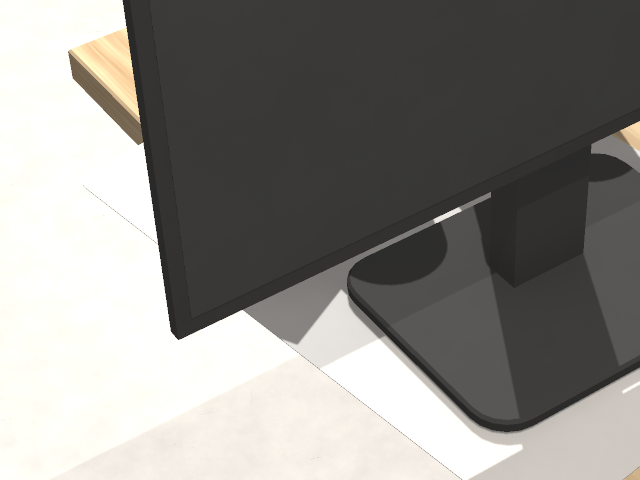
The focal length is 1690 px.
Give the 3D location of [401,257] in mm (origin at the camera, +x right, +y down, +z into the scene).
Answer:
(51, 11, 1065)

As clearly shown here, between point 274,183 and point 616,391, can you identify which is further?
point 616,391

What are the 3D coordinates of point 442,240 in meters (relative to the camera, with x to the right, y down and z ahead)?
(0.078, 0.000, 1.075)

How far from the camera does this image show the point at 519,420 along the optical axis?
37.70 inches

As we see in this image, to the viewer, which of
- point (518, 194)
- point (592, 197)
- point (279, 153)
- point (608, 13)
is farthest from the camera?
point (592, 197)

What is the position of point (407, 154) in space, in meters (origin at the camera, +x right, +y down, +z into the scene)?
(0.047, -0.046, 0.900)

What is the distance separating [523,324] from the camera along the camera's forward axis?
1.015 meters

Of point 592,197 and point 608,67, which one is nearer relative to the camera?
point 608,67

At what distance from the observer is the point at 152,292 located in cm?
242.4

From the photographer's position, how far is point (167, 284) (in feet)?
2.814

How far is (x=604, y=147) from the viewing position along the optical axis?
1.155 meters

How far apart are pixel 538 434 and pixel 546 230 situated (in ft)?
0.438

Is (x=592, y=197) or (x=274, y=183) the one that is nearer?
(x=274, y=183)

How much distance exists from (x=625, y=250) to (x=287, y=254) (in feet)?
0.884

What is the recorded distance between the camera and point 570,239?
1.044 m

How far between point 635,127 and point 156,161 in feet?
1.557

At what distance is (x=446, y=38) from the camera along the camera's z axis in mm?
868

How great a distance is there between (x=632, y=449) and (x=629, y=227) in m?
0.180

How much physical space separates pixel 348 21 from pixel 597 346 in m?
0.286

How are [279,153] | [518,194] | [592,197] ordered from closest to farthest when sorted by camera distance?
[279,153]
[518,194]
[592,197]

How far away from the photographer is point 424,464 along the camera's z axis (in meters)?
2.156

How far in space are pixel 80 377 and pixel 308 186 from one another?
58.37 inches

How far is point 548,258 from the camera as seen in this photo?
3.419 feet
